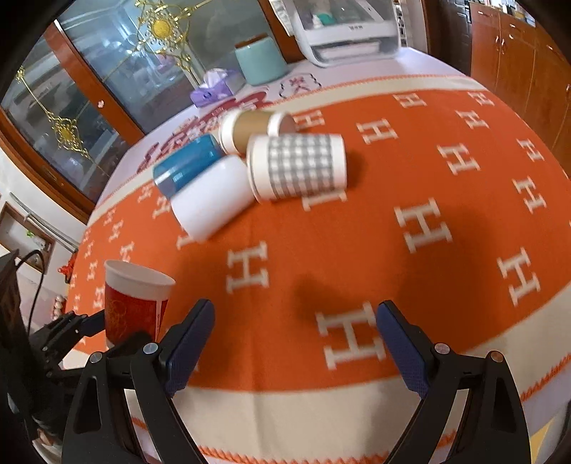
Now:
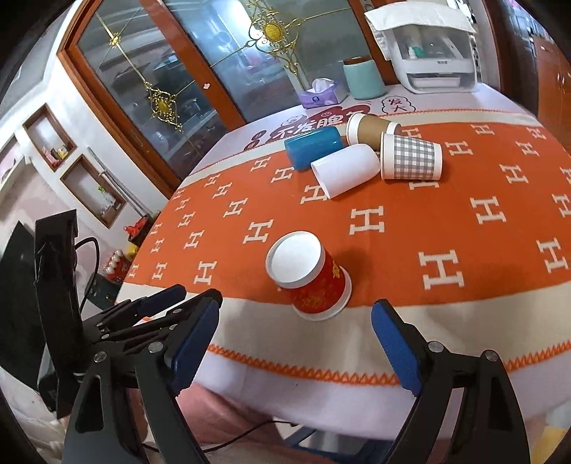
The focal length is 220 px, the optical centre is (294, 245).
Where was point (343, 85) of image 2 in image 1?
[239, 73]
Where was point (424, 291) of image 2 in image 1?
[326, 372]
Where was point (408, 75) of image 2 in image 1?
[312, 48]
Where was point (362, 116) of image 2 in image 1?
[239, 114]
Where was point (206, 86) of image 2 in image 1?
[100, 104]
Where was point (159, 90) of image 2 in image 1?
[60, 118]
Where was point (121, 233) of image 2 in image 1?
[57, 276]
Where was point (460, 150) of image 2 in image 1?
[380, 133]
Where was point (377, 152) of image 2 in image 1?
hidden
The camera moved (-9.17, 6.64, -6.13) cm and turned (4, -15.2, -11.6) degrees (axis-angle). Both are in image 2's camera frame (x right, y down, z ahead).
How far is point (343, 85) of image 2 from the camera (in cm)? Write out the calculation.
Match in image 1: (239, 73)
Lens distortion: too large to triangulate
Depth by eye ≈ 58.6 cm
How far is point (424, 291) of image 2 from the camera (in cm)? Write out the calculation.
Match in image 1: (326, 372)
Lens distortion: too large to triangulate
Depth by eye ≈ 19.3 cm
